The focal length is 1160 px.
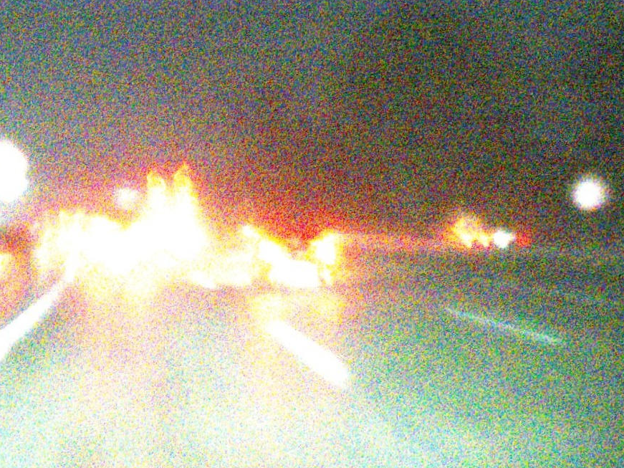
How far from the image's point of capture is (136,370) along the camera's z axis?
12.3 meters

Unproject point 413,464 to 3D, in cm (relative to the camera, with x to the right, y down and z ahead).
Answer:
(66, 144, 771)

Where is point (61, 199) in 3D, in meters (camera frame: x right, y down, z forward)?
(-7.93, -1.04, 36.05)

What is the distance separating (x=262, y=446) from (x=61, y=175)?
95.9 feet

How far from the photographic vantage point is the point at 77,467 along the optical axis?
24.3 ft

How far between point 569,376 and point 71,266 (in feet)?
76.5

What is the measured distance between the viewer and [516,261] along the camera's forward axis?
121ft

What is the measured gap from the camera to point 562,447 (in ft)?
28.3

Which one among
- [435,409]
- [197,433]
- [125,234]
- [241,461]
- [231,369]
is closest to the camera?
[241,461]

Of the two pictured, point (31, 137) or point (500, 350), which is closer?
point (500, 350)

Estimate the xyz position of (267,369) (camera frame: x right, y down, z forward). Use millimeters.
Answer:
(-465, 1345, 12063)

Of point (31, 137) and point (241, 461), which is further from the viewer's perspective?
point (31, 137)

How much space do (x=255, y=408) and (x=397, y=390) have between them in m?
1.69

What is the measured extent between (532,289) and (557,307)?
0.89 meters

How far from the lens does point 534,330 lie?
17874 mm

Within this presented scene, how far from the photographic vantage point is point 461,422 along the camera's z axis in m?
9.51

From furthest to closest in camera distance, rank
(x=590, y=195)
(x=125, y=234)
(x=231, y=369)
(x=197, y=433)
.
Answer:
(x=590, y=195) > (x=125, y=234) > (x=231, y=369) > (x=197, y=433)

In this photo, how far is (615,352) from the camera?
14768 mm

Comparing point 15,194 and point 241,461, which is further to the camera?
point 15,194

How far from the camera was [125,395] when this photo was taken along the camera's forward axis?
10719 mm

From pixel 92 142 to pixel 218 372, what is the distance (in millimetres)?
24761

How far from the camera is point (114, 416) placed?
30.5 feet

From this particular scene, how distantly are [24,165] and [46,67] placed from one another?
3.03m
